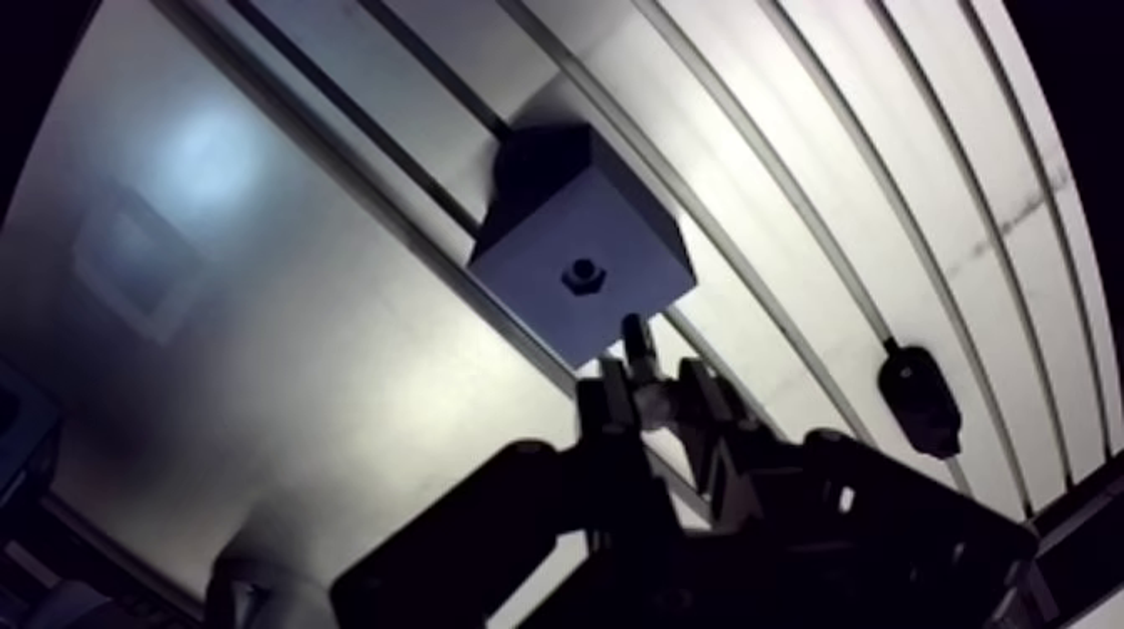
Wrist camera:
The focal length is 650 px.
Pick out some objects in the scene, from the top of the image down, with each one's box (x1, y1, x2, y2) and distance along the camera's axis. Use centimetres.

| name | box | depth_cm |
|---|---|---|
| gray metal cube | [468, 125, 696, 366] | 27.6 |
| black plastic part | [878, 346, 962, 460] | 37.1 |

